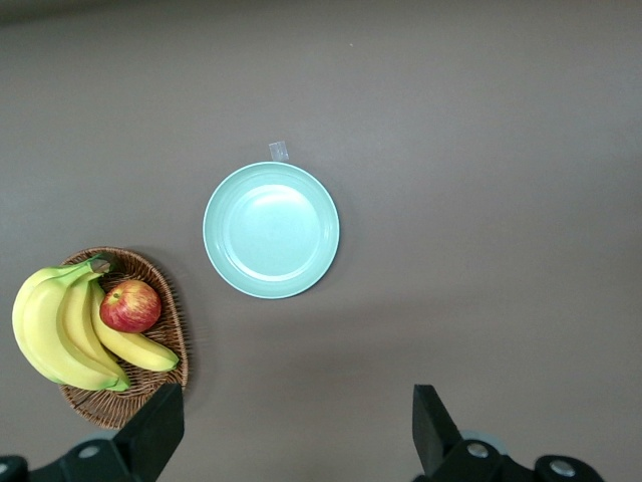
### Name the smaller of the two real objects: the red-yellow apple or the mint-green plate seen at [271, 223].
the red-yellow apple

### Determine whether the red-yellow apple is down or up from the mint-green plate seen at [271, 223] in the image.
down

### Compared to the wicker basket seen at [110, 409], is the mint-green plate seen at [271, 223] more to the left or to the right in this photo?
right

### If the robot picked up the red-yellow apple, would it need to carry it left or right to reach the mint-green plate seen at [271, 223]?
right

### Moving the wicker basket seen at [110, 409] toward the mint-green plate seen at [271, 223]: up or down, as seen in the picture?
up

